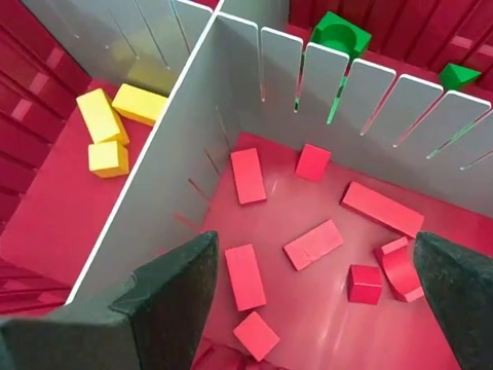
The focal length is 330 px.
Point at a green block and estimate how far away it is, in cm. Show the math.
Pixel: (338, 34)
Edge pixels: (317, 24), (366, 49)
Span in the image = sqrt((366 - 317)^2 + (49 - 24)^2) = 55 px
True span: about 6.5 cm
Depth = focal length * true span / span in the image = 330 * 6.5 / 55 = 39.0 cm
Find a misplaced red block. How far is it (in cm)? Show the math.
Pixel: (365, 200)
Edge pixels: (346, 191), (420, 227)
Span in the image = sqrt((420 - 346)^2 + (227 - 191)^2) = 82 px
True span: about 9.1 cm
Depth = focal length * true span / span in the image = 330 * 9.1 / 82 = 36.6 cm
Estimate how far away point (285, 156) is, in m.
0.40
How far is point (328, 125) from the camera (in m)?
0.31
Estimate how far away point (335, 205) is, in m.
0.38
